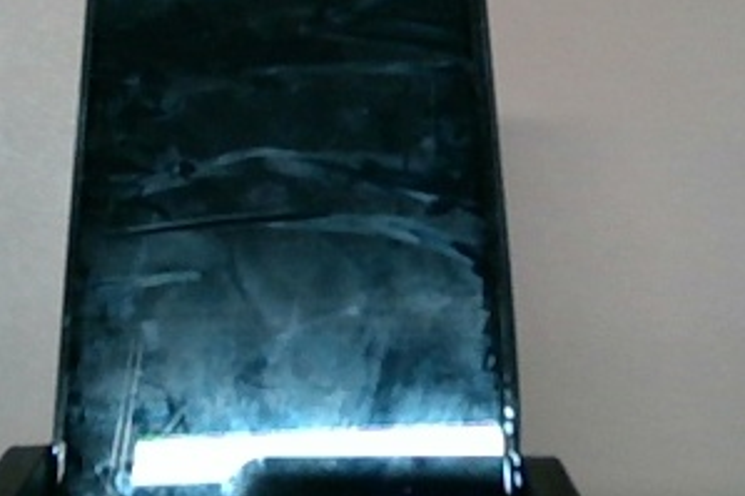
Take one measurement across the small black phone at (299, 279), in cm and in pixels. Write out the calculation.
Real size ≈ 7.2 cm
Edges: (68, 279), (507, 279)
Size in the image = 507 - 68 = 439 px
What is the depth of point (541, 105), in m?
0.334
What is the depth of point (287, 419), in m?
0.150
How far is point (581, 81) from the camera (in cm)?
33.7
